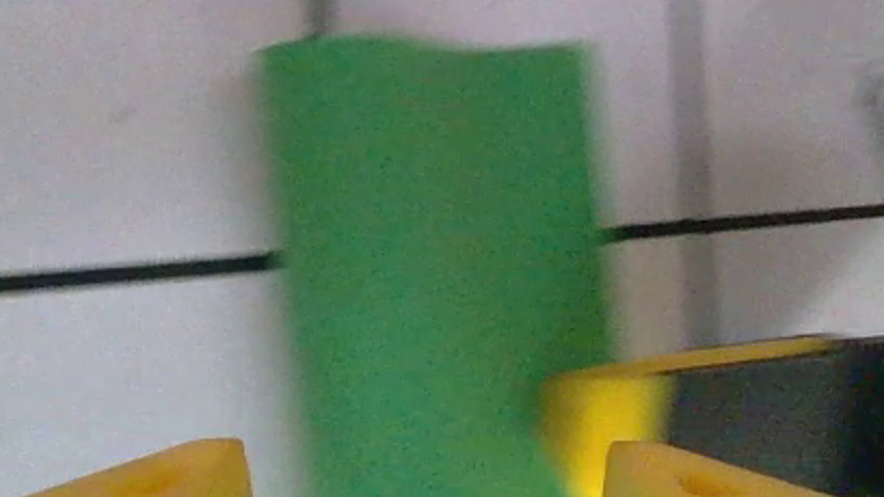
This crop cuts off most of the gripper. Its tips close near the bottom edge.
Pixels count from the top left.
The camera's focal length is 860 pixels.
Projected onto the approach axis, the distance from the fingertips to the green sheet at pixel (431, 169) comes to 4 inches.
